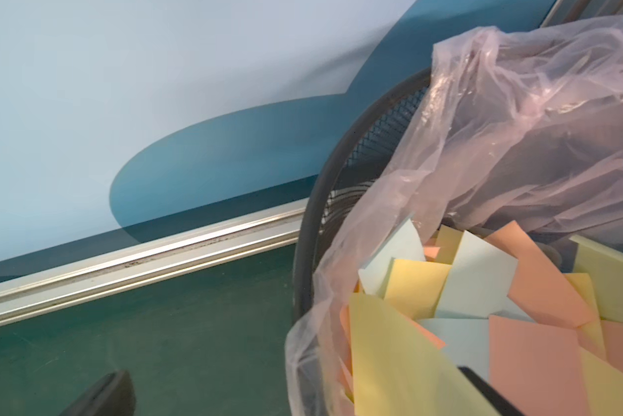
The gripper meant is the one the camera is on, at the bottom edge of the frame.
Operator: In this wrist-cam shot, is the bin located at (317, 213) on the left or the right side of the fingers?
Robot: Right
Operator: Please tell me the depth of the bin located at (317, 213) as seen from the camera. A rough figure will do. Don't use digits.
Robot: Fourteen centimetres
